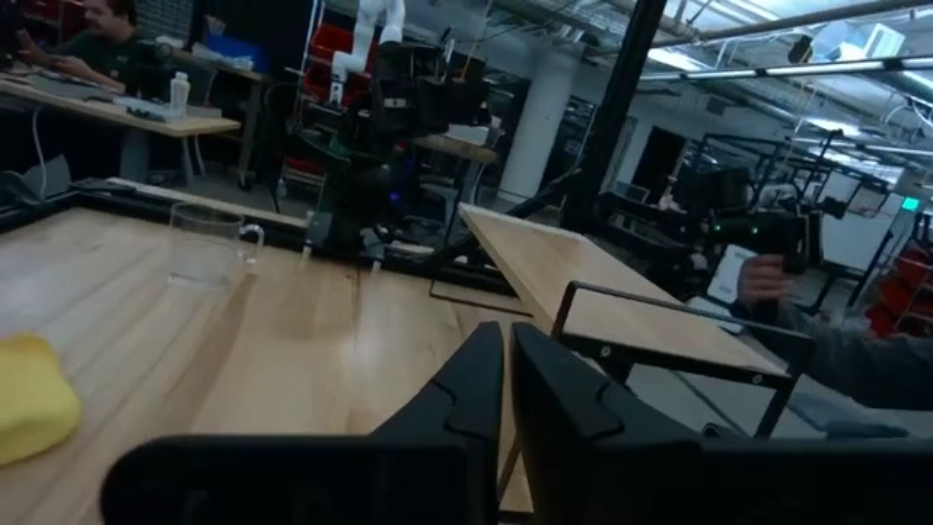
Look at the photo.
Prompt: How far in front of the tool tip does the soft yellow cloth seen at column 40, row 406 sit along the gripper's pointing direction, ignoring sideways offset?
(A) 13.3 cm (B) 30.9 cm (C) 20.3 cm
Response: A

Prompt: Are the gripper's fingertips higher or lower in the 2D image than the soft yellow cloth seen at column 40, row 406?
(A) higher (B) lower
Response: A

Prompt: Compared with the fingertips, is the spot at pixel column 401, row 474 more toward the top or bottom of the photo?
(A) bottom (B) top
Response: A

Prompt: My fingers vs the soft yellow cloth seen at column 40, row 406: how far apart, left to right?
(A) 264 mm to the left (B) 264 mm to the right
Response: A

